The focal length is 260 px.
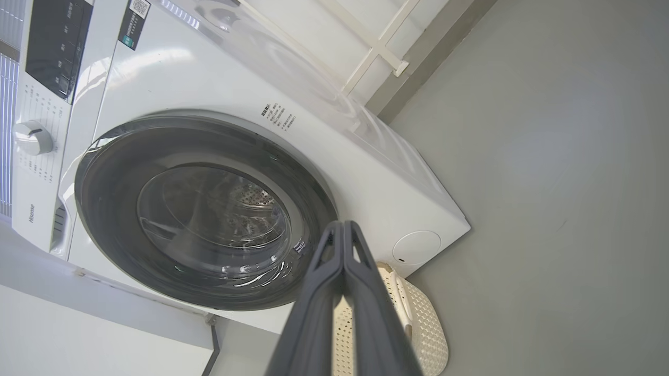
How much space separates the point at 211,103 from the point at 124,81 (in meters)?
0.121

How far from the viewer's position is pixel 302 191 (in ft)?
1.327

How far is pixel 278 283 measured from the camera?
539mm

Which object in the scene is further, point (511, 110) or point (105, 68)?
point (511, 110)

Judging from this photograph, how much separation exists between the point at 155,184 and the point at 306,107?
0.288 m

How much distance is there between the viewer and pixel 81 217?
428mm

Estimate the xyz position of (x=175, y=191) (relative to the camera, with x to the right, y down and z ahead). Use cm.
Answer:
(-28.0, 0.6, 45.3)

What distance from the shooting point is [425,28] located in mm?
1045

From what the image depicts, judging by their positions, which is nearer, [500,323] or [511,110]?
[500,323]

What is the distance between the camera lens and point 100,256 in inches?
20.69

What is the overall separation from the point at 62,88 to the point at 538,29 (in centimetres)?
102.2

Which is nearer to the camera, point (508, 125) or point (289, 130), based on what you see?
point (289, 130)

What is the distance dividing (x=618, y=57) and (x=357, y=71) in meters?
0.765

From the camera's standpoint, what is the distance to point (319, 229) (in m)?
0.448

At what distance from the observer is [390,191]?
0.453 metres

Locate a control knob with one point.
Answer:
(32,137)

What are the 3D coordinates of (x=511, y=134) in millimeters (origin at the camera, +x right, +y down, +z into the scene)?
(399, -120, 571)

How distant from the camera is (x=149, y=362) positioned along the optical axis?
1.385 metres
